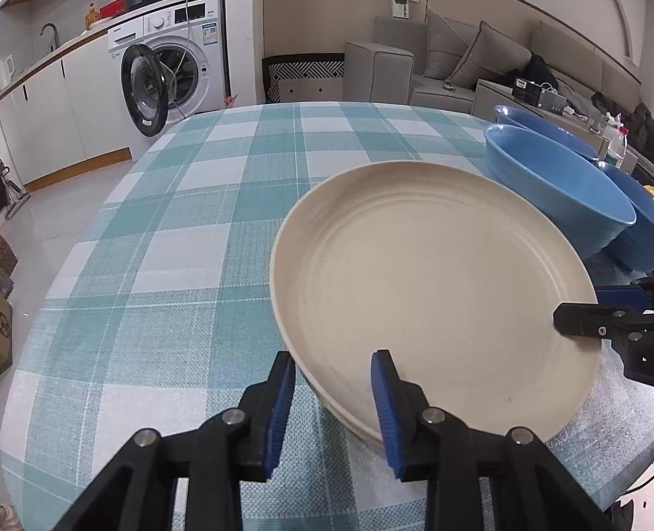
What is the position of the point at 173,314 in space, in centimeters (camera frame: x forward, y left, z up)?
(18.4, 10.5, -3.2)

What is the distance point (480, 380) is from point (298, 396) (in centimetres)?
9.6

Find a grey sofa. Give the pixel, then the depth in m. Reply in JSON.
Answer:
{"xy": [476, 56], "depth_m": 1.167}

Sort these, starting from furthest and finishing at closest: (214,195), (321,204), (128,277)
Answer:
(214,195), (128,277), (321,204)

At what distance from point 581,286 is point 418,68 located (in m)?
1.92

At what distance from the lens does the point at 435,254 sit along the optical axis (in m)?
0.18

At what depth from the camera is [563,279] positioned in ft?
0.51

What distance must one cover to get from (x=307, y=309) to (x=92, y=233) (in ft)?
0.89

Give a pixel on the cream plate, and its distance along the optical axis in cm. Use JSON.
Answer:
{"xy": [437, 294], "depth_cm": 16.4}

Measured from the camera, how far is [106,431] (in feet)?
0.39

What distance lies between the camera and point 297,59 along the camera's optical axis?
1.59m

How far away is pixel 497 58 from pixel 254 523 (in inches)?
74.15

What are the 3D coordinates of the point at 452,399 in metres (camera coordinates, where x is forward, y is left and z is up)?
(0.124, -0.060, -0.064)

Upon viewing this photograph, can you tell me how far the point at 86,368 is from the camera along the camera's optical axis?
0.15 m

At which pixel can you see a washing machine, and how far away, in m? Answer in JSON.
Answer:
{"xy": [174, 61], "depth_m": 1.054}

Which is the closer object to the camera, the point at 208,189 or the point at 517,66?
the point at 208,189

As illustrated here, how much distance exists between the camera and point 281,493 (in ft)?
0.36

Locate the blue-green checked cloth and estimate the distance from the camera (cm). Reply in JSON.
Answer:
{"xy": [179, 231], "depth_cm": 24.6}

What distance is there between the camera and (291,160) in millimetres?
344

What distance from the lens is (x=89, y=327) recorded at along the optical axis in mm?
170

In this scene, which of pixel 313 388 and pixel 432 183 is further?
pixel 432 183
